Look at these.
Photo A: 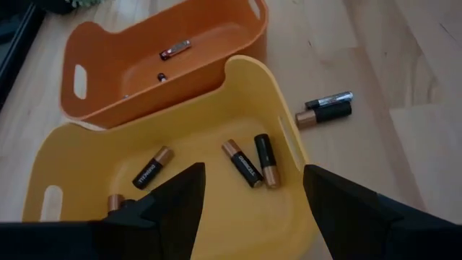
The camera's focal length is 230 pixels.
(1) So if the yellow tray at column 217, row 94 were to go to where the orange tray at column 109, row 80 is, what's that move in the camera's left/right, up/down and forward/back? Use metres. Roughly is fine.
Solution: 0.14 left / 0.03 up / 0.08 forward
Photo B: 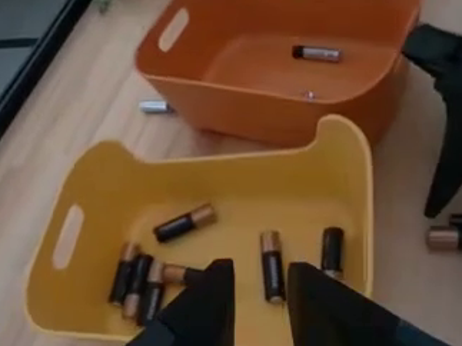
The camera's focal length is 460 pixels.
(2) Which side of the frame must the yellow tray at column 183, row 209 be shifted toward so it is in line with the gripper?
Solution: right
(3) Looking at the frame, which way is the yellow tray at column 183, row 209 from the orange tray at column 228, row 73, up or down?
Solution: down
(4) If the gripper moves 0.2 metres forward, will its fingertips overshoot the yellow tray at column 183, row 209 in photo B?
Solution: No.
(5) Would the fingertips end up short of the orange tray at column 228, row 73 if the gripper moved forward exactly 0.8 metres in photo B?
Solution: No.
